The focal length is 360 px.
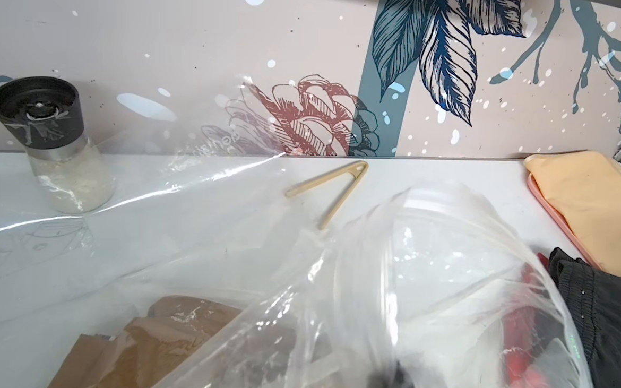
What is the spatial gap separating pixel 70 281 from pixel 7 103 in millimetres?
164

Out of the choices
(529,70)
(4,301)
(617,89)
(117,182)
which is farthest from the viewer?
(617,89)

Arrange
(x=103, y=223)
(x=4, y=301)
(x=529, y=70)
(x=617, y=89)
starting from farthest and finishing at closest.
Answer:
(x=617, y=89) → (x=529, y=70) → (x=103, y=223) → (x=4, y=301)

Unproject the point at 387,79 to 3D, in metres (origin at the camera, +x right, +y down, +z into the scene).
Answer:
(0.119, -0.164, 0.531)

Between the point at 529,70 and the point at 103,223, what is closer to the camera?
the point at 103,223

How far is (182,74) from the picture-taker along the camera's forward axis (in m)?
0.495

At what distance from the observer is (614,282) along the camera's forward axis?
1.310 ft

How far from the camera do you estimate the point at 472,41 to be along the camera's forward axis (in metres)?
0.500

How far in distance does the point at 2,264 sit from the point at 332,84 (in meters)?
0.406

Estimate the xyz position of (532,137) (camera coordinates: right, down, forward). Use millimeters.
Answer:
(451, -109, 650)

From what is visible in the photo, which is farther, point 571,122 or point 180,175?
point 571,122

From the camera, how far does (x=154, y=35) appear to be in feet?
1.504

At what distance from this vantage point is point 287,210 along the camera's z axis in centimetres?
50.0

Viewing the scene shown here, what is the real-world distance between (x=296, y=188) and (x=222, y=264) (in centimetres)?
14.0

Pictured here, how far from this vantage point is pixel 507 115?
0.607 meters

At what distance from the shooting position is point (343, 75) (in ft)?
1.707

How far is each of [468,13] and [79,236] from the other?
1.789ft

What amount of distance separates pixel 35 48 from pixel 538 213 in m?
0.712

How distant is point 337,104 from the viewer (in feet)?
1.804

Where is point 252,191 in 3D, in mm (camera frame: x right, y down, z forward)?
(-72, -4, 512)

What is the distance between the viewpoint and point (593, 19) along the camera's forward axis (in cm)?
49.0

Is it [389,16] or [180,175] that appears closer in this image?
[389,16]

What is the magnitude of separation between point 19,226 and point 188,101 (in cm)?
21.6
